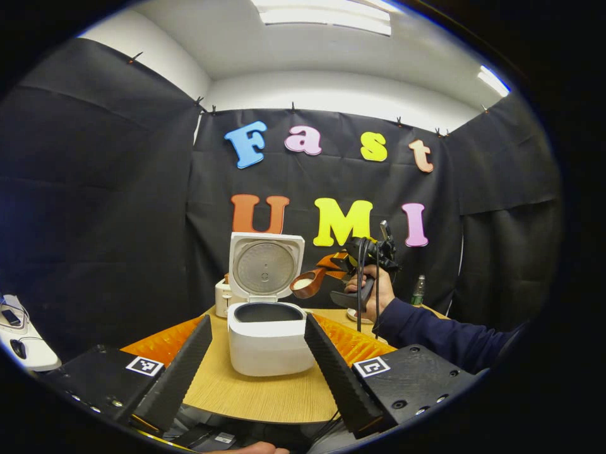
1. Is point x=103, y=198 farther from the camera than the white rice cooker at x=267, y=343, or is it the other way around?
point x=103, y=198
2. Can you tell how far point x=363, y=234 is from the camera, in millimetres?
1092
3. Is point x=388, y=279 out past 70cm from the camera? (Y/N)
N
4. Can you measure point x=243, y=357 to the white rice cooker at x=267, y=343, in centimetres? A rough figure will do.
7
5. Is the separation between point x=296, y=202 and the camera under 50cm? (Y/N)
N
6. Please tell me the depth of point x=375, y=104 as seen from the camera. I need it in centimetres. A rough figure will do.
121
